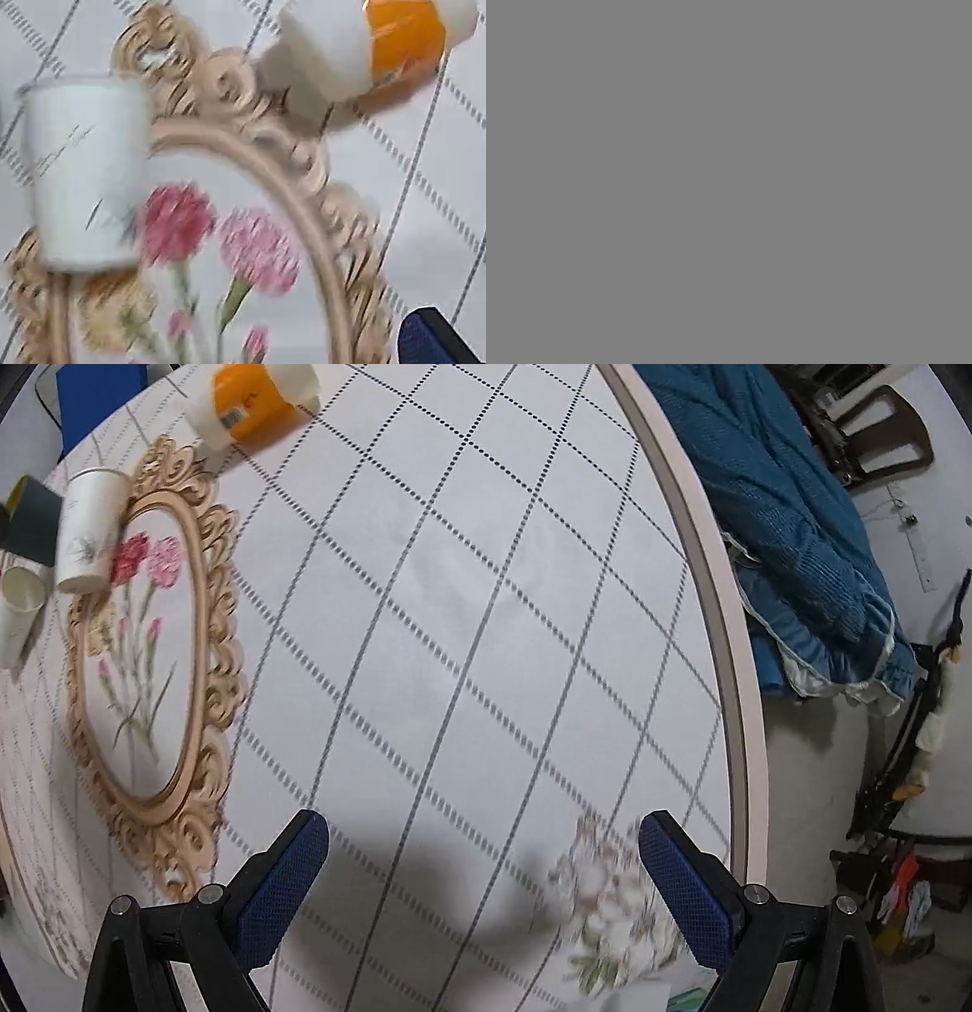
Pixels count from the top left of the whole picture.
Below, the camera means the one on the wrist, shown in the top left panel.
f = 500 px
The breadth of the white paper cup near (x=87, y=176) is about 57 mm.
The estimate for the length of the white paper cup near (x=87, y=176) is 90 mm.
A straight line from the white paper cup near (x=87, y=176) to the white-and-orange wrapped roll near (x=379, y=27) would be 149 mm long.
